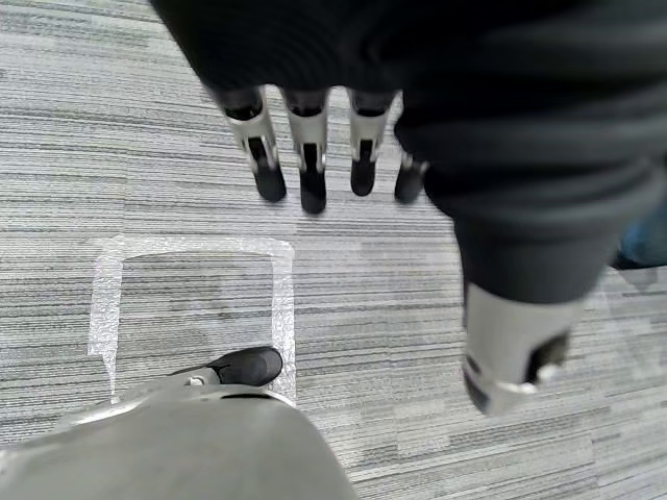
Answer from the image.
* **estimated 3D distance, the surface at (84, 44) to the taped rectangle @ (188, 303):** 51 cm
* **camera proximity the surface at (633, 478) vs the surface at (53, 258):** the surface at (53, 258)
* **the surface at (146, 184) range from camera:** 56 cm
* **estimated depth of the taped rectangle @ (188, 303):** 54 cm
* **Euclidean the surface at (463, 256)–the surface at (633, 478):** 107 cm
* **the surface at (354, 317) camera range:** 61 cm
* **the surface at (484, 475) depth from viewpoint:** 63 cm
